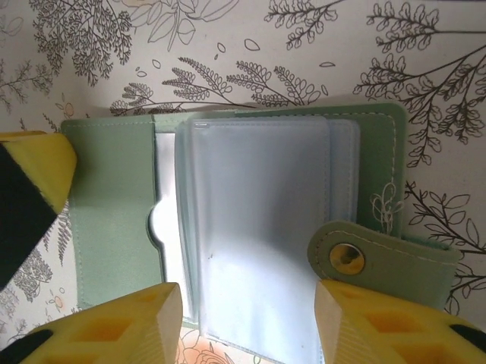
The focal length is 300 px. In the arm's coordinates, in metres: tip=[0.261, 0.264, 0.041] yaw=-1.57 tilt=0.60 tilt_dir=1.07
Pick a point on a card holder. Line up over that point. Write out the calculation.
Card holder: pixel (262, 181)
Where the gripper would land: (279, 266)
Offset right in the image: about -0.006 m
Offset up in the image: about 0.032 m
Image right, in the arm's axes = (cos(yaw), sin(yaw)) = (cos(-1.57), sin(-1.57)) = (0.001, -1.000)
Image up, in the arm's axes = (-sin(yaw), cos(yaw)) = (1.000, 0.001)
Move = offset right * image right + offset up * image up = -0.006 * (0.001, -1.000) + 0.032 * (1.000, 0.001) = (0.032, 0.006) m
Goal = tip + move = (0.261, 0.264) + (0.032, 0.006) = (0.293, 0.270) m
Distance to move = sqrt(0.032^2 + 0.006^2) = 0.033 m
Lined up before moving (within 0.02 m)? 0.033 >= 0.02, so no
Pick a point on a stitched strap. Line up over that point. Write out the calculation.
Stitched strap: pixel (414, 272)
Where the gripper would land: (279, 266)
Offset right in the image: about 0.045 m
Offset up in the image: about 0.012 m, after correcting for the viewing angle (in raw pixels, the point is below the landing spot)
Image right, in the arm's axes = (cos(yaw), sin(yaw)) = (cos(-1.57), sin(-1.57)) = (0.001, -1.000)
Image up, in the arm's axes = (-sin(yaw), cos(yaw)) = (1.000, 0.001)
Move = offset right * image right + offset up * image up = 0.045 * (0.001, -1.000) + 0.012 * (1.000, 0.001) = (0.012, -0.045) m
Goal = tip + move = (0.261, 0.264) + (0.012, -0.045) = (0.273, 0.219) m
Distance to move = sqrt(0.012^2 + (-0.045)^2) = 0.047 m
Lined up before moving (within 0.02 m)? 0.047 >= 0.02, so no
